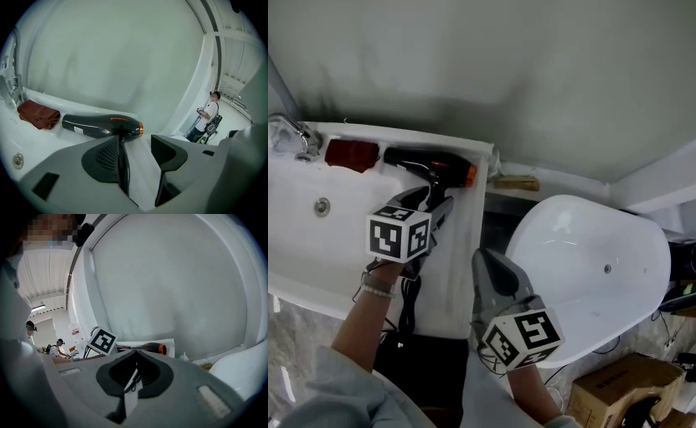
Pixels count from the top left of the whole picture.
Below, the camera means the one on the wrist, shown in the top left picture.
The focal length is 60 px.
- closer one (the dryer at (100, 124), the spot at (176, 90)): The dryer at (100, 124).
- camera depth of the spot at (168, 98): 64.4 centimetres.
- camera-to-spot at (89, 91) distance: 32.1 centimetres.
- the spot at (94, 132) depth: 14.3 centimetres.
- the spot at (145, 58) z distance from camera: 35.3 centimetres.
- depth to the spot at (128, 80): 38.5 centimetres.
